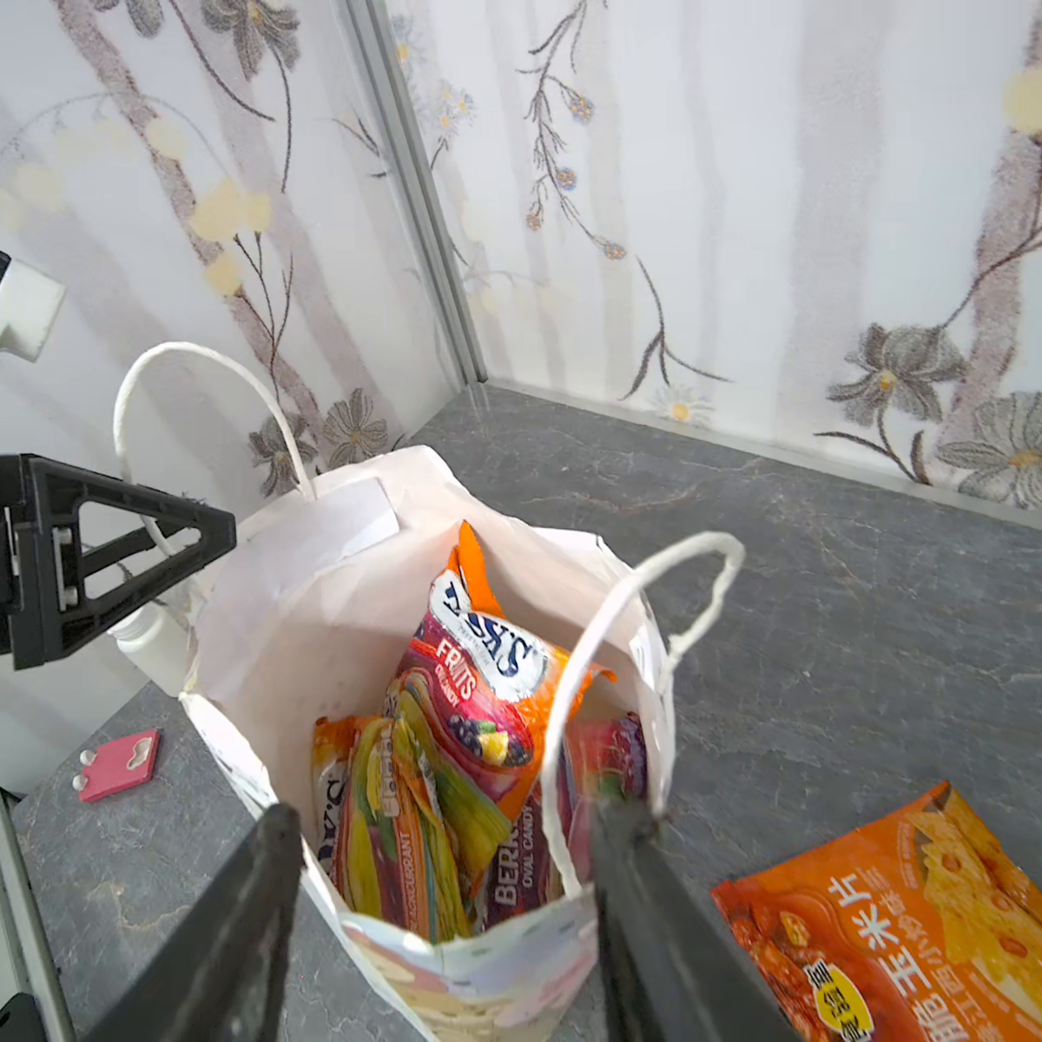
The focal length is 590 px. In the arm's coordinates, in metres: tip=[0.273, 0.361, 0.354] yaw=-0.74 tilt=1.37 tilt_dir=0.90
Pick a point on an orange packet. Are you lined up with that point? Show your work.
Orange packet: at (936, 930)
Spot straight below the gripper: below the image
Gap right in the image ≈ 0.165 m
Gap up in the image ≈ 0.060 m
Image right, in the arm's axes = (cos(yaw), sin(yaw)) = (cos(-0.74), sin(-0.74)) = (0.738, -0.674)
Image up, in the arm's axes = (-sin(yaw), cos(yaw)) = (0.674, 0.738)
Move = gap right * image right + gap up * image up = 0.165 * (0.738, -0.674) + 0.060 * (0.674, 0.738) = (0.162, -0.067) m
New position = tip + move = (0.273, 0.361) + (0.162, -0.067) = (0.435, 0.294) m
Distance to move = sqrt(0.162^2 + (-0.067)^2) = 0.175 m
Lined up (within 0.02 m)? 0.175 >= 0.02, so no
